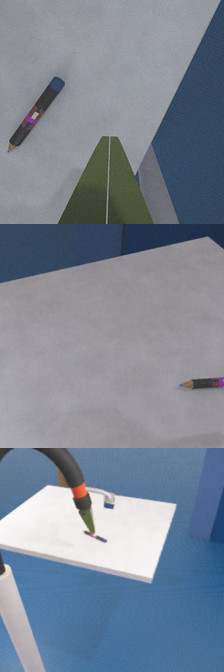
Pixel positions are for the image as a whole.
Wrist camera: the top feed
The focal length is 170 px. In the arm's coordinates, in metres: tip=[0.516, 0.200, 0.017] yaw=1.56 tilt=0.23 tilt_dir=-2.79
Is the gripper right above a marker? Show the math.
Marker: pixel (36, 112)
Going straight down, the gripper lands at: (116, 113)
Gap right in the image: about -0.106 m
Gap up in the image: about -0.001 m
Image right, in the arm's axes = (cos(yaw), sin(yaw)) = (cos(1.56), sin(1.56)) = (0.011, 1.000)
Image up, in the arm's axes = (-sin(yaw), cos(yaw)) = (-1.000, 0.011)
Move = gap right * image right + gap up * image up = -0.106 * (0.011, 1.000) + (-0.001) * (-1.000, 0.011) = (0.000, -0.106) m
New position = tip + move = (0.516, 0.200) + (0.000, -0.106) = (0.516, 0.094) m
Distance to move = sqrt(0.000^2 + (-0.106)^2) = 0.106 m
Lined up (within 0.02 m)? 0.106 >= 0.02, so no
